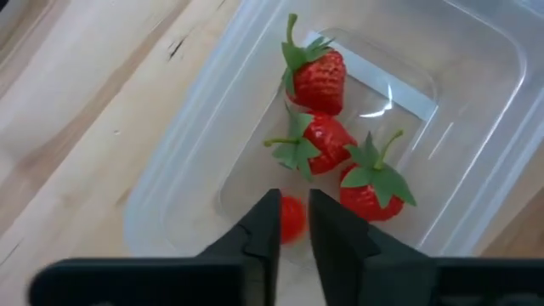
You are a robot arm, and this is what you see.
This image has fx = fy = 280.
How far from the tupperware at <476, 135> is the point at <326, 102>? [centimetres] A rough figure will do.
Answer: 9 centimetres
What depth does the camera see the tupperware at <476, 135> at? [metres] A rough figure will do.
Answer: 0.15 metres
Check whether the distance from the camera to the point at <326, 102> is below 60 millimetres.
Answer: No
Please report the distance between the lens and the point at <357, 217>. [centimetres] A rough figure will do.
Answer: 8 centimetres
